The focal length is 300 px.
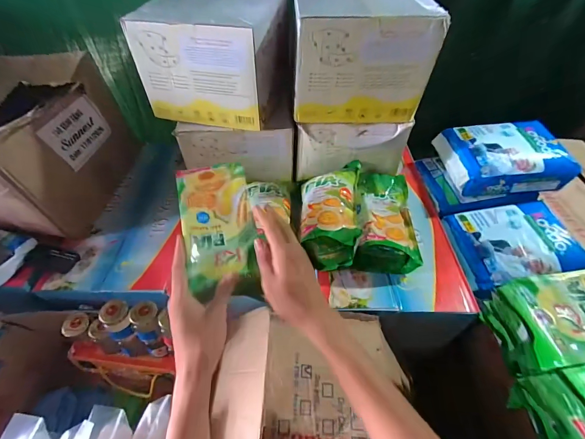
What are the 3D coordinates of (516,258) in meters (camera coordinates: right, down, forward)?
(0.426, 0.073, 0.609)

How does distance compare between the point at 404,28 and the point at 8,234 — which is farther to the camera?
the point at 8,234

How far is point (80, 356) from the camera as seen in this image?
614 millimetres

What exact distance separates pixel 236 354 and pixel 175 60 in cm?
54.0

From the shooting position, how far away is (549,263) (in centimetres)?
60.1

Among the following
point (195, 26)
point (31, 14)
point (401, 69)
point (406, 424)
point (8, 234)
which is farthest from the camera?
point (31, 14)

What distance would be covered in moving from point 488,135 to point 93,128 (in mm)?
903

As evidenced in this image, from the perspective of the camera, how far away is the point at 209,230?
17.30 inches

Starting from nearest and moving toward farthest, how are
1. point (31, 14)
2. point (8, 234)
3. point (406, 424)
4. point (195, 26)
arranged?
point (406, 424)
point (195, 26)
point (8, 234)
point (31, 14)

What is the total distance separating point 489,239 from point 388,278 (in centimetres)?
22.6

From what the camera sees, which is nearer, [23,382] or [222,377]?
[222,377]

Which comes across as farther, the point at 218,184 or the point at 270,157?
the point at 270,157

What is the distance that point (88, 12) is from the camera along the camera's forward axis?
27.45 inches

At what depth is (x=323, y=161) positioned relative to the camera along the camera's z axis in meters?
0.681

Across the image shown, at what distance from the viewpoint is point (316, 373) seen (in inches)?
19.16

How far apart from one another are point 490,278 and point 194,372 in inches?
21.81

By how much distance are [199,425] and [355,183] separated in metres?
0.494

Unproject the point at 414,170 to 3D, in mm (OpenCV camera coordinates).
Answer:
(310, -129, 793)

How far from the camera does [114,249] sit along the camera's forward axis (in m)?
0.654

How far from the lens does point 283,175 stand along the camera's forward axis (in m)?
0.805

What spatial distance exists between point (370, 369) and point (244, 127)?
46.8cm

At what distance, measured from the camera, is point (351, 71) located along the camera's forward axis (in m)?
0.528

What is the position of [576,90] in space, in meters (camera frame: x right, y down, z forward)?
(0.969, -0.445, 1.080)
